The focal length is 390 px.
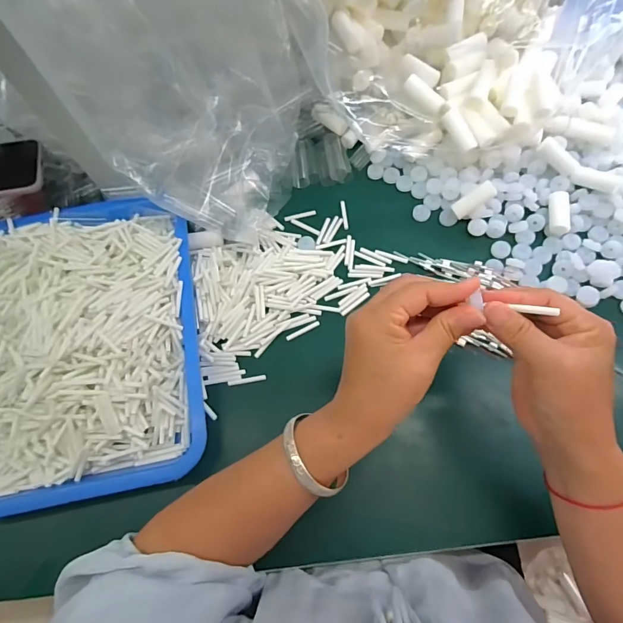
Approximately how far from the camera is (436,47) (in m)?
0.484

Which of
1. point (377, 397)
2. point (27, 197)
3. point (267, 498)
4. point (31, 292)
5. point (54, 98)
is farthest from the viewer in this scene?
point (27, 197)

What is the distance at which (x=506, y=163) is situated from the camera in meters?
0.479

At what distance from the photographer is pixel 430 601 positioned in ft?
0.903

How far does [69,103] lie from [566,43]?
53.3 cm

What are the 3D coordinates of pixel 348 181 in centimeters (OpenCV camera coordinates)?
(4.8, -17.0, 50.8)

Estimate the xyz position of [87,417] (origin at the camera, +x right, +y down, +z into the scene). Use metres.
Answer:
(-0.212, 0.099, 0.368)

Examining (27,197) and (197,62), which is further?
(27,197)

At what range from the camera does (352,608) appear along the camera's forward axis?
26.8cm

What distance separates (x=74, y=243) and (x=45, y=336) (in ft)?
0.390

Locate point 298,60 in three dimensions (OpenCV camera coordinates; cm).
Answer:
(-1.6, -29.1, 45.3)

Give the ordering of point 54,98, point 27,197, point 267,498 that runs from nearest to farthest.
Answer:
point 267,498
point 54,98
point 27,197

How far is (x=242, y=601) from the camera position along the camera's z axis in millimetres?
278

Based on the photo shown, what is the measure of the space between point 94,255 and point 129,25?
296mm

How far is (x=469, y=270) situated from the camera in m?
0.448

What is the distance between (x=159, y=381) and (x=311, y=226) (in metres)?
0.251

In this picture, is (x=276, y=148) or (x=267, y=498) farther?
(x=276, y=148)

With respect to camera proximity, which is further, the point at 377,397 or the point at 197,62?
the point at 197,62

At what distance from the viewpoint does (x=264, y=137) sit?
46.3 cm

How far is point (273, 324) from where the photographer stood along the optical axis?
1.425 ft

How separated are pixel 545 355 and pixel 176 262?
36.1 centimetres

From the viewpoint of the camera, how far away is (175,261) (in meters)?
0.434

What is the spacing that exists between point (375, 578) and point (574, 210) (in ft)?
1.478
